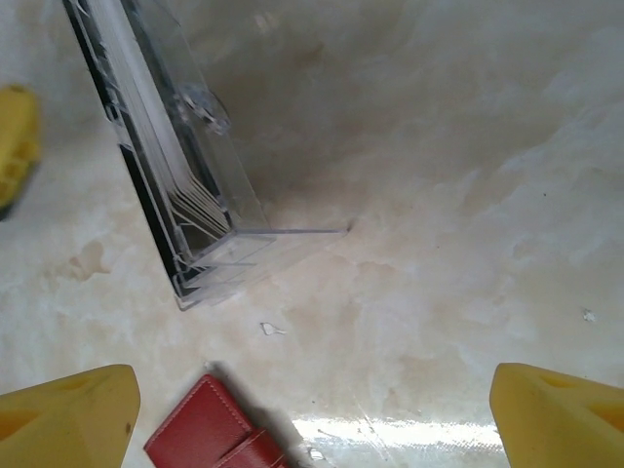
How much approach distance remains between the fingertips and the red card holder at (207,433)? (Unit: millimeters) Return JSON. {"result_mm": 82}
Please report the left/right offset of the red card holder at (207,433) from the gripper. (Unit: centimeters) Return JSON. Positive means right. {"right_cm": -6.1}
